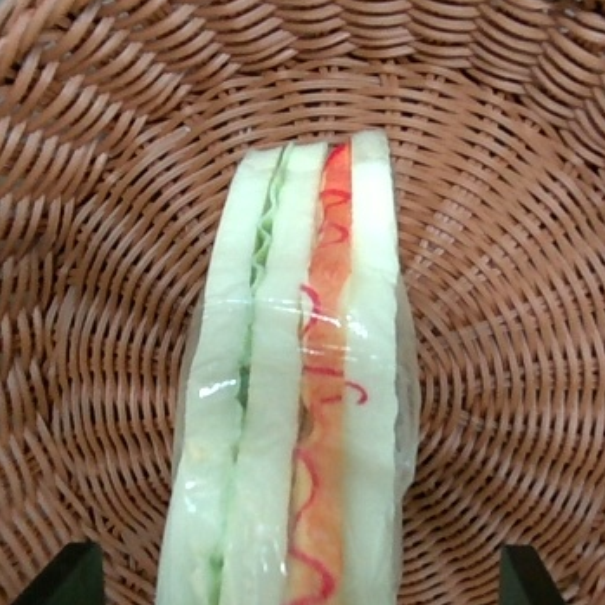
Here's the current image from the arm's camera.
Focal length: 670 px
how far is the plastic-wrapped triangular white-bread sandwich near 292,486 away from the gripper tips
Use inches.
1.3
